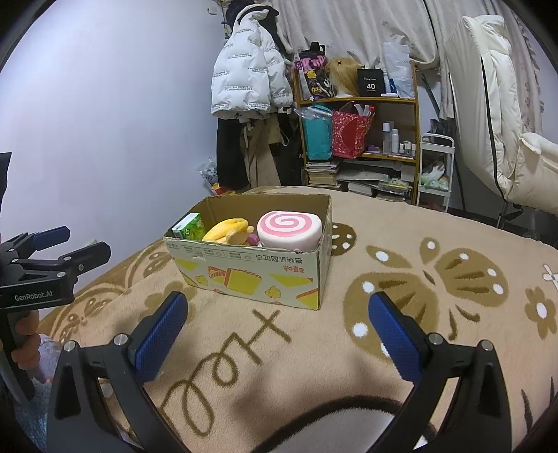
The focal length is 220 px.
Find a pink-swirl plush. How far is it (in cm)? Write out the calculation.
Location: (276, 224)
Edges: (259, 223), (311, 226)
Span in the image = sqrt((311 - 259)^2 + (226 - 223)^2) = 52 px
Physical span ≈ 6.5 cm
Distance from the camera = focal length * physical span / span in the image = 220 * 6.5 / 52 = 27.5 cm
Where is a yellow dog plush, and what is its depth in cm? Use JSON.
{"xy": [233, 231], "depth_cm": 30.0}
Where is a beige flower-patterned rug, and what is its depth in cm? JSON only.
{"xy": [253, 376], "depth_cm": 21.3}
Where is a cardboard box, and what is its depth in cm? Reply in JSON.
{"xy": [272, 276], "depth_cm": 27.2}
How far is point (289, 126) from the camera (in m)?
1.330
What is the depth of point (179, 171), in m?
1.249
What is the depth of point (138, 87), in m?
0.865
